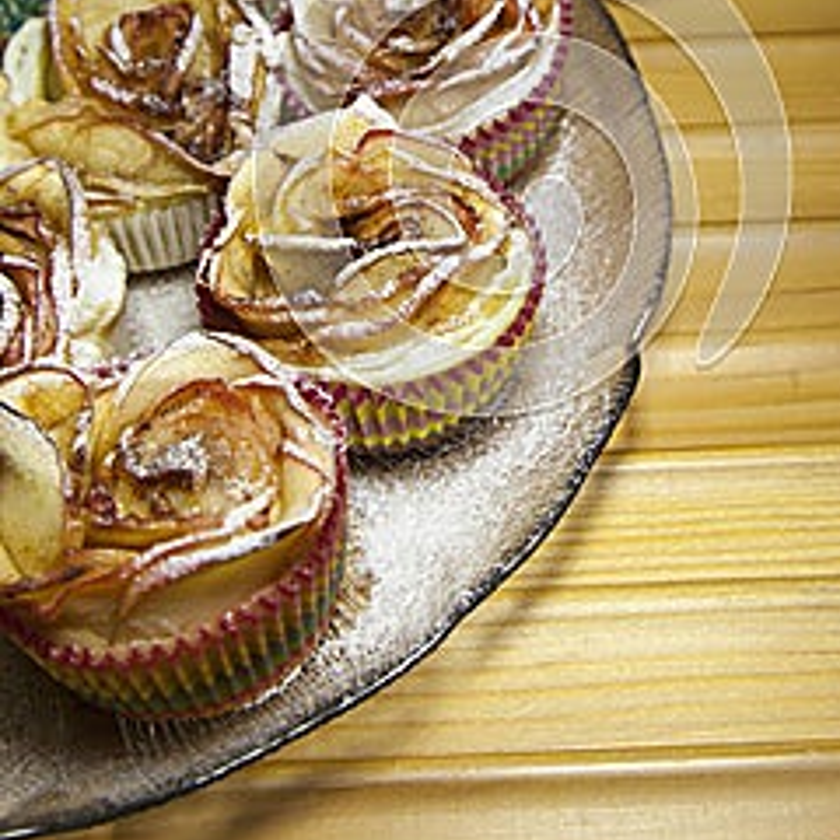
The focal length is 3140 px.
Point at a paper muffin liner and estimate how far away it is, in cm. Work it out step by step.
Position in the image: (439, 390)
Opposite edges: (351, 449), (544, 285)
Apparent size = √((544 - 351)² + (449 - 285)²) = 253 px
True size ≈ 4.9 cm
Depth = focal length × true size / apparent size = 3140 × 4.9 / 253 = 60.8 cm
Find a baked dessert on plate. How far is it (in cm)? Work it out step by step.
Position in the image: (376, 271)
Opposite edges: (243, 162), (505, 376)
Apparent size = √((505 - 243)² + (376 - 162)²) = 338 px
True size ≈ 6.6 cm
Depth = focal length × true size / apparent size = 3140 × 6.6 / 338 = 61.3 cm
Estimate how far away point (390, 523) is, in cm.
60.3
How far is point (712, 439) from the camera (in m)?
0.640
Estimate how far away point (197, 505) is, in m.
0.561
